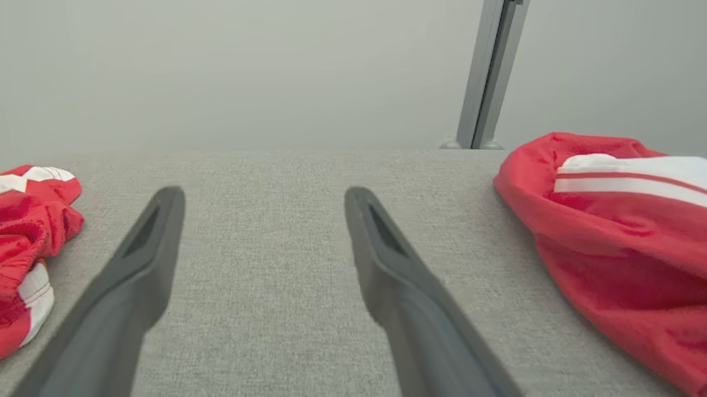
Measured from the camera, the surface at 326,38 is 638 mm away.
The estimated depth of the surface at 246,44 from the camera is 629 mm.
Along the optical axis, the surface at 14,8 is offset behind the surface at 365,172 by 161 mm.
